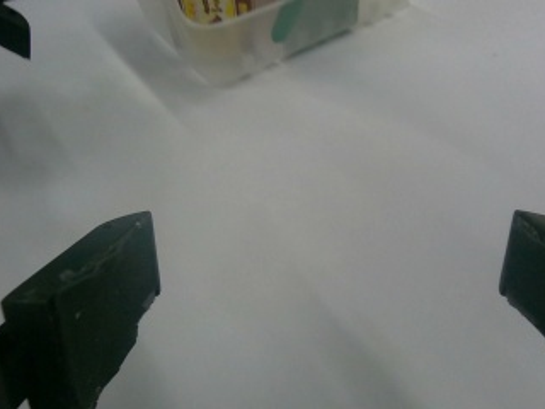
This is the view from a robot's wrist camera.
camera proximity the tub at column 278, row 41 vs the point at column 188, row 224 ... The point at column 188, row 224.
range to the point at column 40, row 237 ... 207 millimetres.
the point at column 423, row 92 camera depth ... 256 millimetres.
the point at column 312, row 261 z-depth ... 184 millimetres.
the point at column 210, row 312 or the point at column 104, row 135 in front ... The point at column 210, row 312.
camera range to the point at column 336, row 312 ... 167 millimetres.
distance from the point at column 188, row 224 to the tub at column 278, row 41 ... 154 millimetres.
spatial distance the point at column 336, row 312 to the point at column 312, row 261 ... 28 millimetres.
